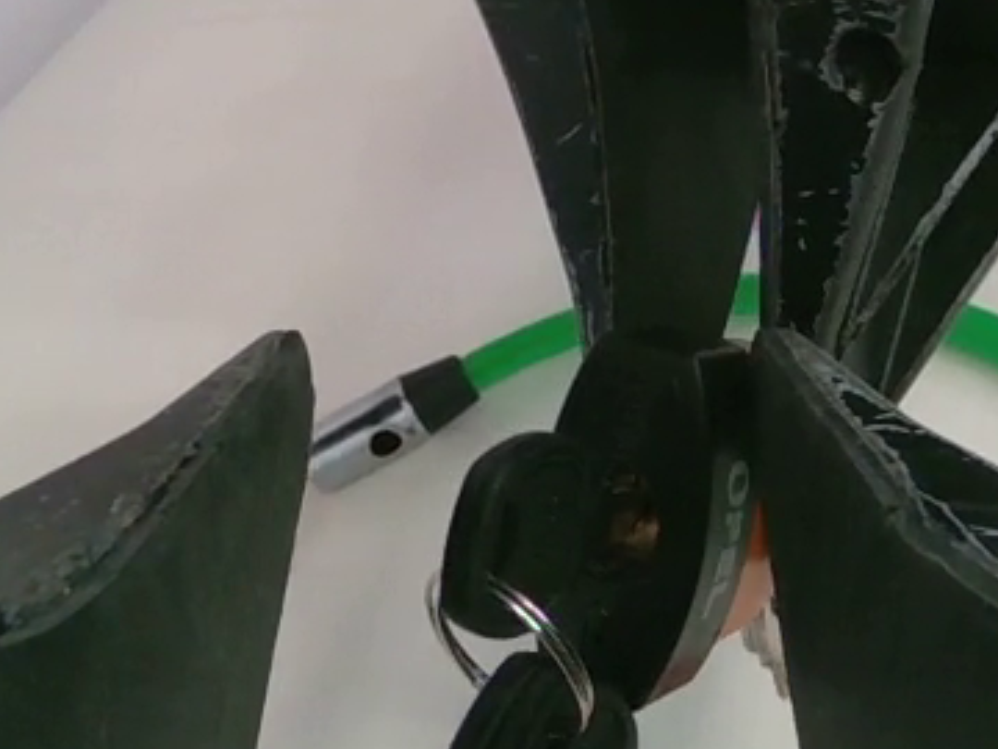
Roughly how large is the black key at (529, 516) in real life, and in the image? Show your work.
Real span ≈ 2.3 cm
Endpoints: (490, 635), (557, 435)
Apparent span = √((557 − 490)² + (635 − 435)²) = 211 px
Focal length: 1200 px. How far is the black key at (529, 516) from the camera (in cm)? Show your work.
Distance = focal length × real span / apparent span = 1200 × 2.3 / 211 = 13.1 cm
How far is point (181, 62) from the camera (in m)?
0.656
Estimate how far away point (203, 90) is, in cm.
62.4
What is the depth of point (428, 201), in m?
0.477
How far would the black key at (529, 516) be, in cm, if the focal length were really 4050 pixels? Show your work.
Distance = focal length × real span / apparent span = 4050 × 2.3 / 211 = 44.1 cm
